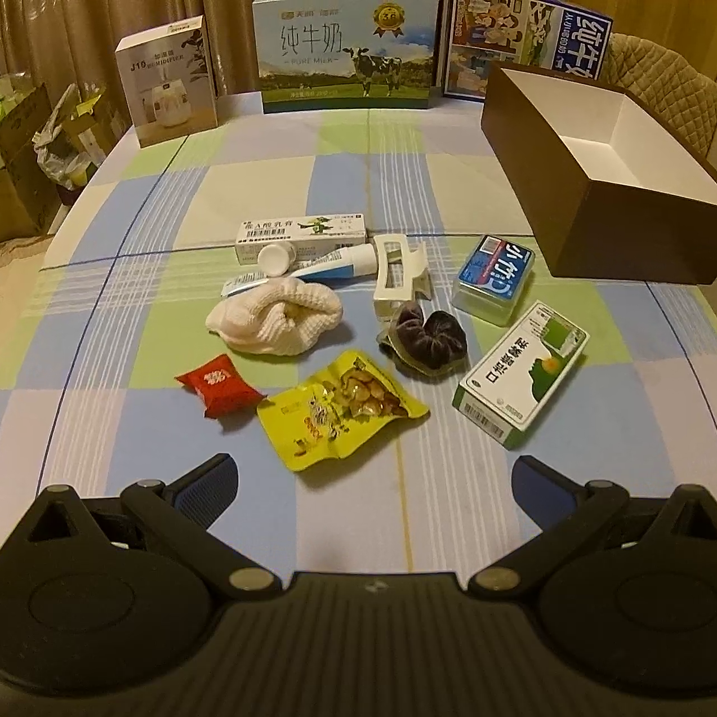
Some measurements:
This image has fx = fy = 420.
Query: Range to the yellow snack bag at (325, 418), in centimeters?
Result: 28 cm
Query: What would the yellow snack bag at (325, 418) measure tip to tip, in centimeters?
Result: 10 cm
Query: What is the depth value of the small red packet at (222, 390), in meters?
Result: 0.28 m
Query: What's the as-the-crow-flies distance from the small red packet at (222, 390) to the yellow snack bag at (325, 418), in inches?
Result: 3 in
